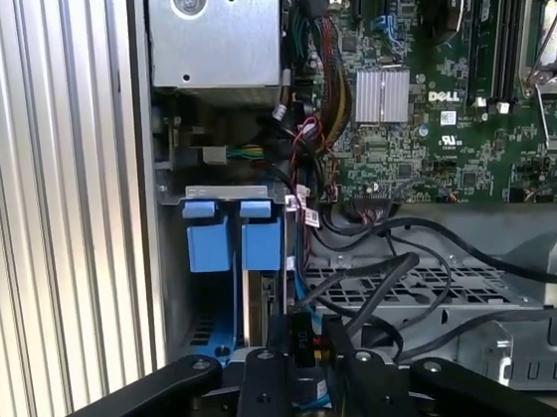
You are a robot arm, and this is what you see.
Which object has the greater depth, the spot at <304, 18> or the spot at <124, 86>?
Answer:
The spot at <124, 86>.
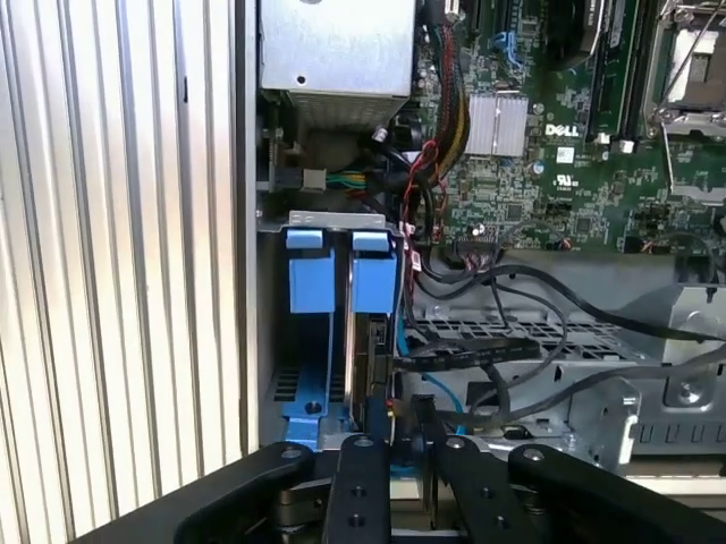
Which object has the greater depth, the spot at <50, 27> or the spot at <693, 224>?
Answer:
The spot at <693, 224>.
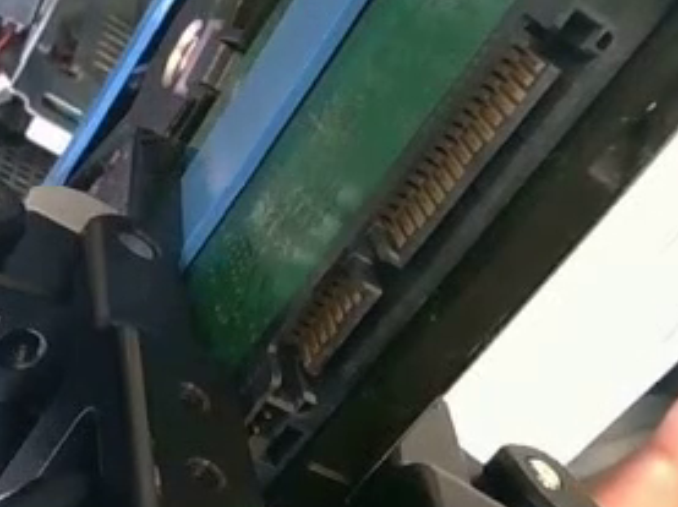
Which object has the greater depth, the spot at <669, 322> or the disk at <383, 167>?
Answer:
The spot at <669, 322>.
